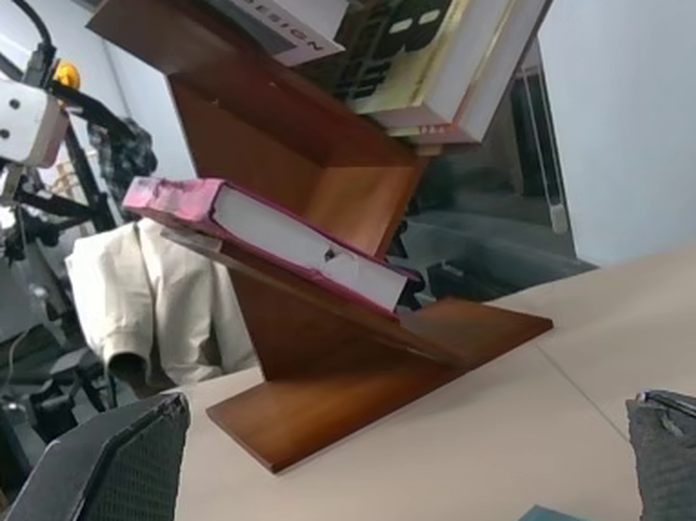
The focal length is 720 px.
Checking: how far is the pink book at x=217, y=209 from my camera right now, in metres? Return JSON.

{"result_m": 0.449}

Length of the pink book at x=217, y=209 (longest side), in metres? Return JSON.

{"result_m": 0.222}

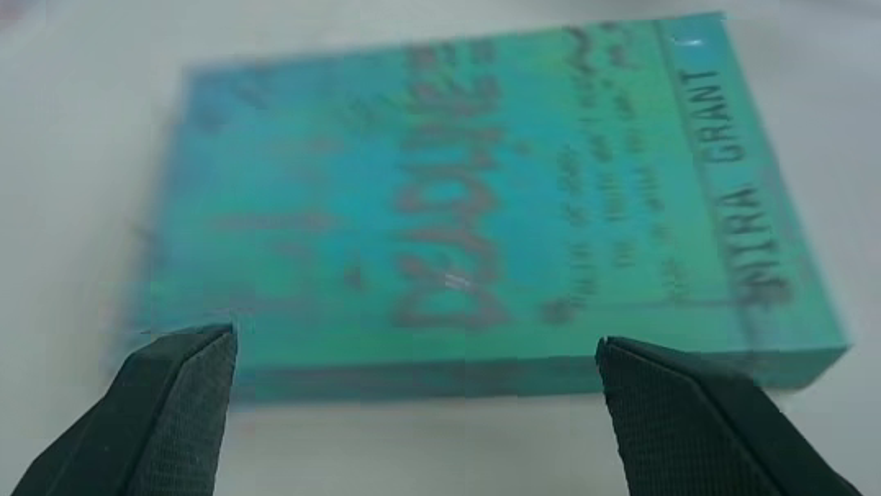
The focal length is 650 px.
Checking: how far is the book at x=420, y=218 from my camera right now, in metres? Return JSON.

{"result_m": 0.242}

Length of the book at x=420, y=218 (longest side), in metres? Return JSON.

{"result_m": 0.237}

